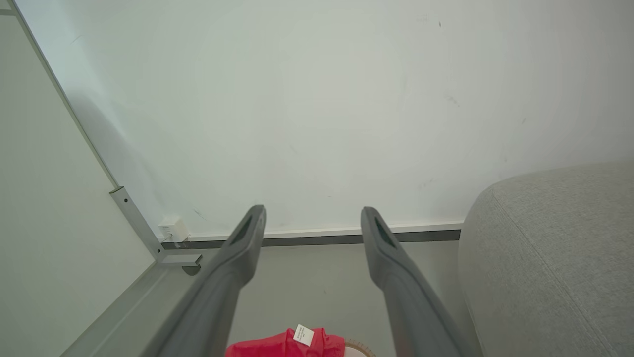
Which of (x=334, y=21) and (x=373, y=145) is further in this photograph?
(x=373, y=145)

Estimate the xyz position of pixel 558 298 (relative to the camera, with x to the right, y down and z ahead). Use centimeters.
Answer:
(24.7, 10.4, 23.4)

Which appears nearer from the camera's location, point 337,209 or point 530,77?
point 530,77

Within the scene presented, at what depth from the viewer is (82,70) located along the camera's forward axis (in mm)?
745

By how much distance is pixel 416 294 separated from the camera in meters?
0.07

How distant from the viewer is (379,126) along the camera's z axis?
0.64m

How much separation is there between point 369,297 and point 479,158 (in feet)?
1.53

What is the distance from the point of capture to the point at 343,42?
56.0 centimetres

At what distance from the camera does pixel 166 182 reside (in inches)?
35.92

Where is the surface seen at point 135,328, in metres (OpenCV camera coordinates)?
(-0.576, 0.421, 0.748)

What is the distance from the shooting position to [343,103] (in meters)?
0.63

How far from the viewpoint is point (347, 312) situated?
633 mm

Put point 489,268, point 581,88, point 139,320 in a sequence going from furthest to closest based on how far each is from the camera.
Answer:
point 139,320
point 581,88
point 489,268

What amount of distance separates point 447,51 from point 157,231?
1.17 m

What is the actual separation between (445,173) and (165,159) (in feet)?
2.99

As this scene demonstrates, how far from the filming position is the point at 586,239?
25.2 cm

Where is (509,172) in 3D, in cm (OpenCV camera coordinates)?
(50.3, -6.2, 61.9)

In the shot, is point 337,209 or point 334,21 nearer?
point 334,21

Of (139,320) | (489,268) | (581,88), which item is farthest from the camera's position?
(139,320)

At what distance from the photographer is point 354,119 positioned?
2.111 ft

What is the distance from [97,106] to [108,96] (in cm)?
7.5

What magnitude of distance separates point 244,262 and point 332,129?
2.051 ft

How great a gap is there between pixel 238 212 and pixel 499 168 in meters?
0.83
